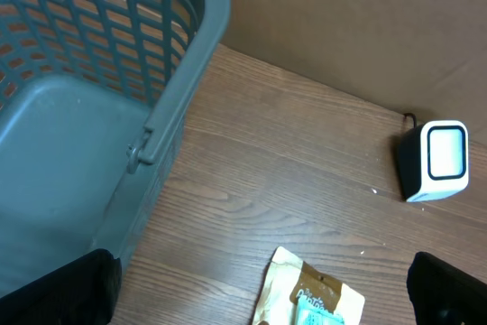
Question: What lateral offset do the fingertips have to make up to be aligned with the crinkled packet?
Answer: 0.051 m to the right

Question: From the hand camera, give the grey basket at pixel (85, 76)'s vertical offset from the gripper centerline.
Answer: 0.002 m up

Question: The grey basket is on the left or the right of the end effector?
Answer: left

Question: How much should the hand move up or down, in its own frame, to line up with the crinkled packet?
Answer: 0.261 m down

